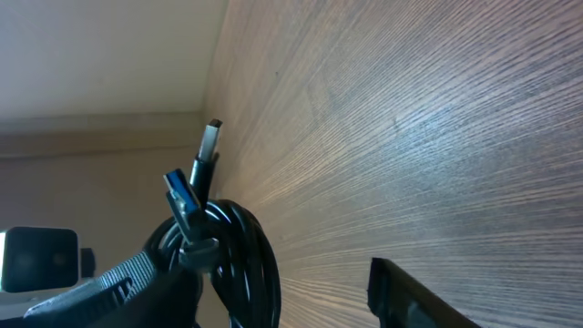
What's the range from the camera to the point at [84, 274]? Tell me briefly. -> Approximately 20.6 cm.
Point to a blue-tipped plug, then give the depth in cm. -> [180, 189], 13.1 cm
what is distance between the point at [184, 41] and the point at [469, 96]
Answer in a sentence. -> They're about 60.2 cm apart.
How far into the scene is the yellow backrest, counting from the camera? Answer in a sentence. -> I can't answer that: there isn't a yellow backrest in the photo.
